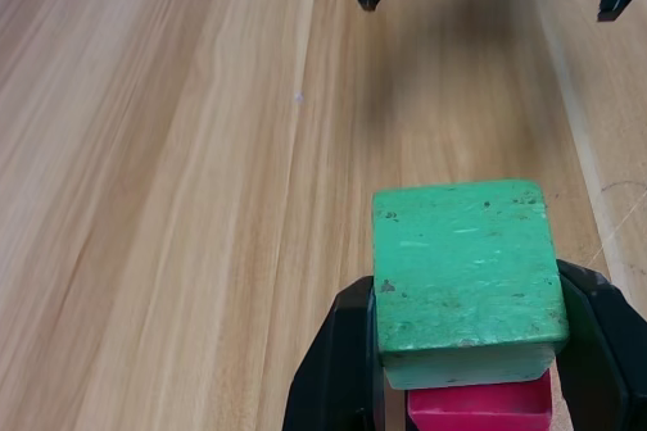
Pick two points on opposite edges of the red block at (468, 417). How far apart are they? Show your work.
Real size ≈ 4.1 cm
Edge pixels: (416, 425), (551, 406)
Size in pixels = √((551 − 416)² + (425 − 406)²) = 136 px
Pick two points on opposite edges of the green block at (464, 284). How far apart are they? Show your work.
Real size ≈ 3.9 cm
Edge pixels: (375, 291), (558, 277)
Size in pixels = √((558 − 375)² + (291 − 277)²) = 184 px
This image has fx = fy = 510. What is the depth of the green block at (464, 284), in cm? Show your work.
Distance = focal length × real size / size in pixels = 510 × 3.9 / 184 = 10.8 cm
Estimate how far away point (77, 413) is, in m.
0.204
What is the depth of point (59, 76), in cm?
33.4
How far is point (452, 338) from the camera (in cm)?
10.4
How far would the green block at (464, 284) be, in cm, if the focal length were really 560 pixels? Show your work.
Distance = focal length × real size / size in pixels = 560 × 3.9 / 184 = 11.9 cm
